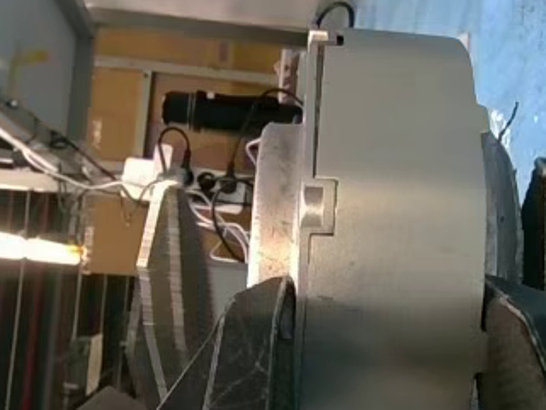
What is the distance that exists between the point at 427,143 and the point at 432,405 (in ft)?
0.120

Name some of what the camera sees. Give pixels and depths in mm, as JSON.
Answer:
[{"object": "housing", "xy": [383, 249], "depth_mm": 89}]

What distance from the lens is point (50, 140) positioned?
2.898 ft

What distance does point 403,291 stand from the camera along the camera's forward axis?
8.9cm

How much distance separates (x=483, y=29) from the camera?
1.175ft

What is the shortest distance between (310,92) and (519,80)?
23.1cm

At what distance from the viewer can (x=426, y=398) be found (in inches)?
3.60

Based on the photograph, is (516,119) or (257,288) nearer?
(257,288)

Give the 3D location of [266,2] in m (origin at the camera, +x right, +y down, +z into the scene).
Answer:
(-0.010, -0.330, 1.109)

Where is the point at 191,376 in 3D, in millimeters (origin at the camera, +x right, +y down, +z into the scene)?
(-9, 19, 72)

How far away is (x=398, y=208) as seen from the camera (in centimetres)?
9.0

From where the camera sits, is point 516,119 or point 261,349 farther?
point 516,119

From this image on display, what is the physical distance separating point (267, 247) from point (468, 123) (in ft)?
0.116

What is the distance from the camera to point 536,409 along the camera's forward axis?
2.76 inches

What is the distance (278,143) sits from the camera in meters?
0.112

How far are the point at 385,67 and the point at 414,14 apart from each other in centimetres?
45.2

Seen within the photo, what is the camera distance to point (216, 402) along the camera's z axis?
6.9cm

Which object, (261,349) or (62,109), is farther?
(62,109)
